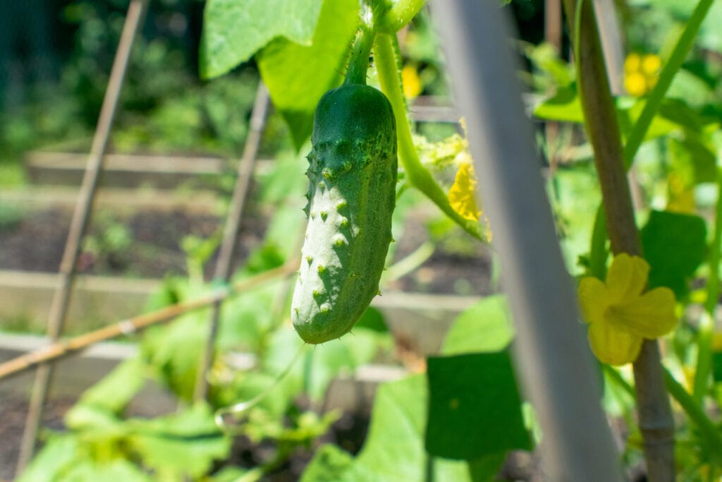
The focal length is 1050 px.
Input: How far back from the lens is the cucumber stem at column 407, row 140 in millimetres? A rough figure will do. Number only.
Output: 415
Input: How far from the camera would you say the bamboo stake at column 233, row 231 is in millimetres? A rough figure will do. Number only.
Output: 972
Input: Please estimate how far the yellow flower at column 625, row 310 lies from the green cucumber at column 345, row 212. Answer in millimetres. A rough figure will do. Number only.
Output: 150
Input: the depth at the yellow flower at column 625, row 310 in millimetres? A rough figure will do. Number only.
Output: 438
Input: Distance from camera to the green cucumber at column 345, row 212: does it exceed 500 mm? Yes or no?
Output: No.
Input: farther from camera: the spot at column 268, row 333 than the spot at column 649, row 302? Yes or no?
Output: Yes.
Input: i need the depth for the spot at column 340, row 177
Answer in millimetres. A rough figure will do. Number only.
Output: 355
